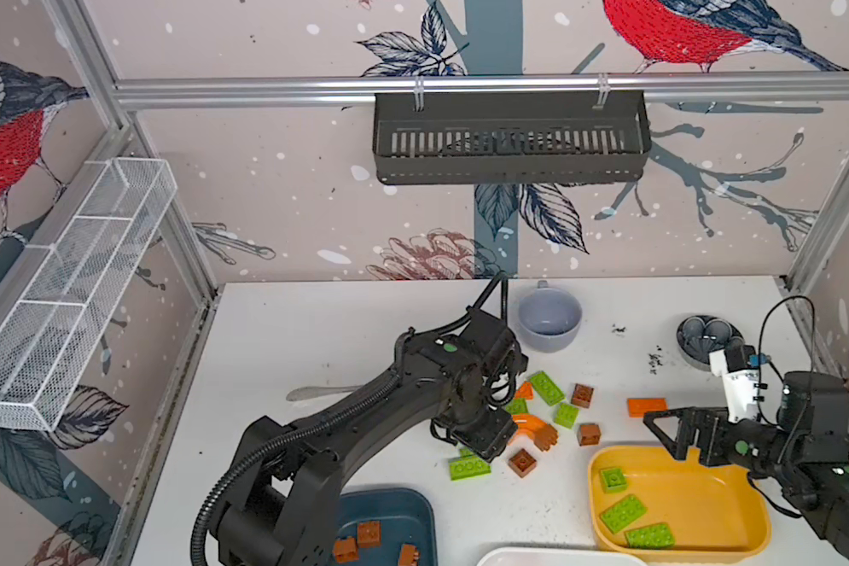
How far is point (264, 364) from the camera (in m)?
1.132
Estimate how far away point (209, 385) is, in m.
1.103
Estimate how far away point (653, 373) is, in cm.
111.4
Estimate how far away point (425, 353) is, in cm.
66.8
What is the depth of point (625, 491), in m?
0.947
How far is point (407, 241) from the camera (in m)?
1.234
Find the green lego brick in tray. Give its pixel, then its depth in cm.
(631, 508), 92.6 cm
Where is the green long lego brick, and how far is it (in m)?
(659, 535), 0.897 m
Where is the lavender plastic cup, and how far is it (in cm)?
(549, 318), 113.5 cm
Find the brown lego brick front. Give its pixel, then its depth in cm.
(521, 462), 96.8 cm
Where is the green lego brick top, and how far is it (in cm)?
(543, 383), 108.4 cm
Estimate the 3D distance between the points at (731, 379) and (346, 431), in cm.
48.2
